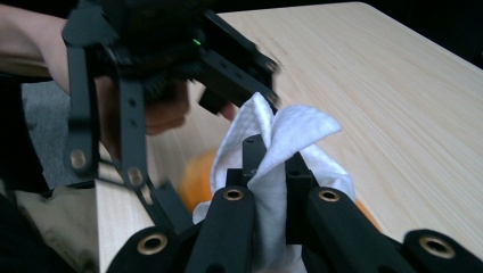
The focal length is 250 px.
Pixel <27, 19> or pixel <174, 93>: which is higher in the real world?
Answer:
Pixel <27, 19>.
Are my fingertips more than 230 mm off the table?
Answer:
No.
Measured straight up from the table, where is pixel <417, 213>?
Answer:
Approximately 0 mm.
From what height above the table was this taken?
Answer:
Approximately 205 mm.
